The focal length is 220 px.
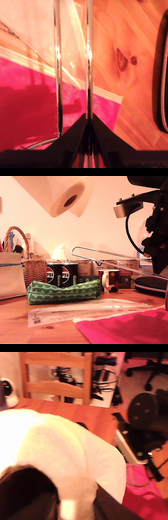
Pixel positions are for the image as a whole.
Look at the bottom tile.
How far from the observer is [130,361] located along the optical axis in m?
3.02

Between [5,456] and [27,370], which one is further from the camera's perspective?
[27,370]

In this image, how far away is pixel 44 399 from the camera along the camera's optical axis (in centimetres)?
105.2

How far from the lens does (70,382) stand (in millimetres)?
1624

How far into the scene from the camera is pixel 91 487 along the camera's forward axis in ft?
0.36

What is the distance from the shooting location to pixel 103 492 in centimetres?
10.9

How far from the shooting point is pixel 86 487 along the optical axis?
98 mm

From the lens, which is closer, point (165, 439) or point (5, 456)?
point (5, 456)

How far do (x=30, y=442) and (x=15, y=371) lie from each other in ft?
3.51

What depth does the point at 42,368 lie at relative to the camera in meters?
1.23

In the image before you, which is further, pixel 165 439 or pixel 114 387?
pixel 114 387

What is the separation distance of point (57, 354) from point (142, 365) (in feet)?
7.39

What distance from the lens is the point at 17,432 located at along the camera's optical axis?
10.2cm

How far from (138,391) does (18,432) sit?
2.46m

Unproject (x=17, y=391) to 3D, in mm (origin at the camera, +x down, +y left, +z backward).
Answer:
(-227, 341, -1100)

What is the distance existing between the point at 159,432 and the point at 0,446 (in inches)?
13.50

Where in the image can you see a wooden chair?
(55, 372)

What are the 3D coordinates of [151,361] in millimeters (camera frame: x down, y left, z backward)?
(-953, -867, -2902)
